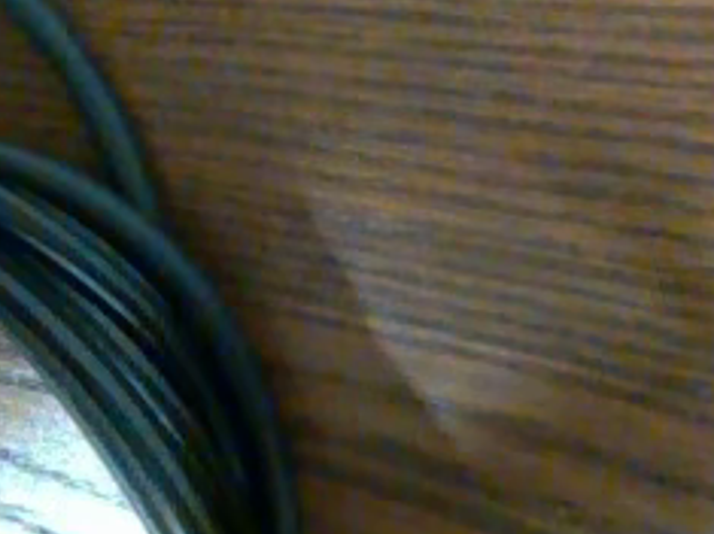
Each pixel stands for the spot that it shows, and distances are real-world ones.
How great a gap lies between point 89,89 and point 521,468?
0.055m

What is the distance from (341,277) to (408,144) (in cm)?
1.4

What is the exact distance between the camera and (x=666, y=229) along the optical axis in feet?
0.267

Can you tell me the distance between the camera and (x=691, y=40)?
0.258 feet

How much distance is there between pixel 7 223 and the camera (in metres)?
0.093

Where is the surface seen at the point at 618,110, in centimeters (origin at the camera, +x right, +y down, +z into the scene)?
(2.1, -1.3, 8.1)

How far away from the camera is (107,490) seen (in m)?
0.105

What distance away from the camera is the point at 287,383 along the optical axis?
0.314 ft

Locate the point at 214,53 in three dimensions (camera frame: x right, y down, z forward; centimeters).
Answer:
(-1.4, -2.0, 9.3)

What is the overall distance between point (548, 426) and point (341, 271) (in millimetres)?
23

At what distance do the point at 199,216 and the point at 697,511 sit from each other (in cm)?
5.1

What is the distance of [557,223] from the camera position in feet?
0.277

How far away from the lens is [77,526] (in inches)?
4.22

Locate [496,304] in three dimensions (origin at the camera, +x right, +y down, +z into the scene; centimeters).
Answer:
(1.2, 0.3, 8.7)

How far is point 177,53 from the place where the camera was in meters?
0.094

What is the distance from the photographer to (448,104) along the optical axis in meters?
0.086

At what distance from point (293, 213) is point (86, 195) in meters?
0.020
